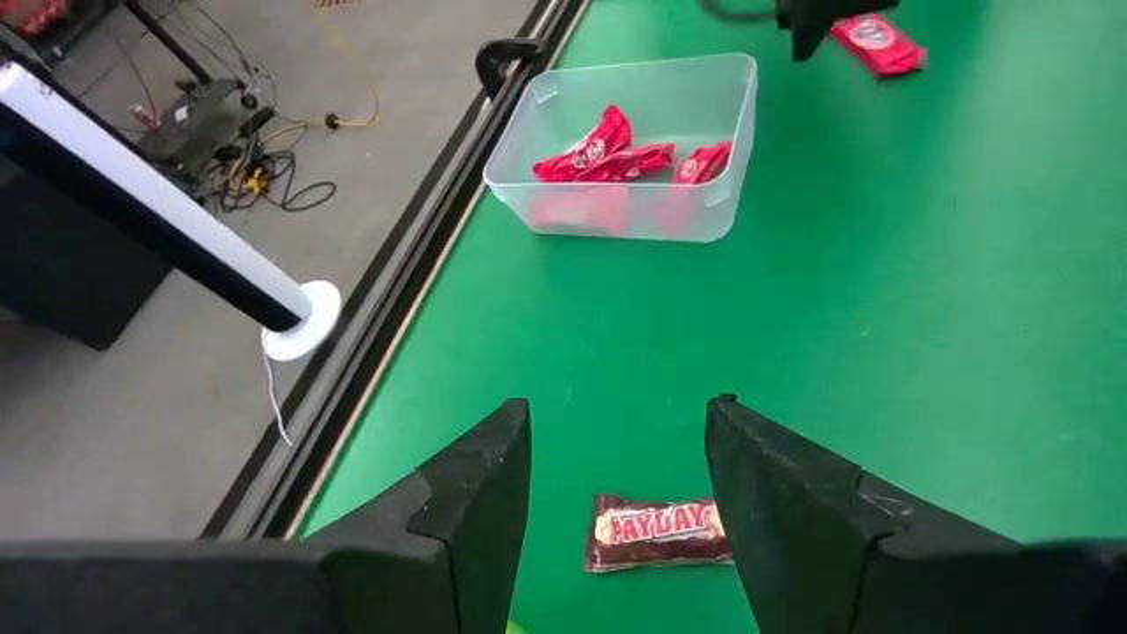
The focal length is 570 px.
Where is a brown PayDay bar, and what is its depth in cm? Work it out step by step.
Position in the image: (657, 530)
Opposite edges: (658, 502), (658, 566)
Span in pixels = 566 - 502 = 64 px
Real span: about 3.2 cm
Depth = focal length * real span / span in pixels = 570 * 3.2 / 64 = 28.5 cm
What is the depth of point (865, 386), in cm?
31.0
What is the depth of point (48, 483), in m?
1.823
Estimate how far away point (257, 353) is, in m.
1.805
